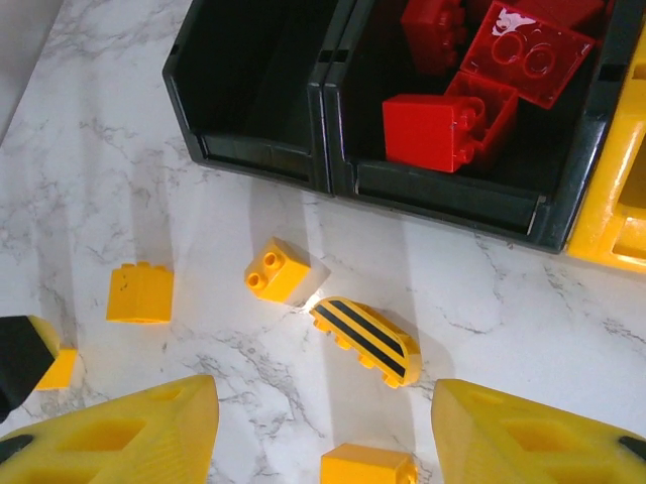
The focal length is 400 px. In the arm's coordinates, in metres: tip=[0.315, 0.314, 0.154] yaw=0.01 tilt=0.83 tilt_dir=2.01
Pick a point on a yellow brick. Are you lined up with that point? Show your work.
Yellow brick: at (368, 466)
Spot straight below the gripper: (434, 382)
Gap right in the picture ≈ -0.028 m
Gap up in the picture ≈ -0.038 m
Picture right, in the arm's axes = (cos(yaw), sin(yaw)) = (cos(0.01), sin(0.01)) = (1.000, 0.010)
Picture up, in the arm's axes = (-sin(yaw), cos(yaw)) = (-0.010, 1.000)
Move = gap right × picture right + gap up × picture up = -0.028 × (1.000, 0.010) + (-0.038) × (-0.010, 1.000) = (-0.028, -0.038) m
Target = tip + move = (0.315, 0.314) + (-0.028, -0.038) = (0.287, 0.276) m
Distance to move = √((-0.028)² + (-0.038)²) = 0.047 m
Lined up (within 0.02 m)? 0.047 ≥ 0.02, so no
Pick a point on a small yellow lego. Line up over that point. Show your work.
Small yellow lego: at (277, 269)
Spot straight below the gripper: (434, 382)
Gap right in the picture ≈ -0.082 m
Gap up in the picture ≈ 0.065 m
Picture right, in the arm's axes = (cos(yaw), sin(yaw)) = (cos(0.01), sin(0.01)) = (1.000, 0.010)
Picture up, in the arm's axes = (-sin(yaw), cos(yaw)) = (-0.010, 1.000)
Move = gap right × picture right + gap up × picture up = -0.082 × (1.000, 0.010) + 0.065 × (-0.010, 1.000) = (-0.083, 0.064) m
Target = tip + move = (0.315, 0.314) + (-0.083, 0.064) = (0.232, 0.378) m
Distance to move = √((-0.083)² + 0.064²) = 0.105 m
Lined up before moving (within 0.02 m)? 0.105 ≥ 0.02, so no
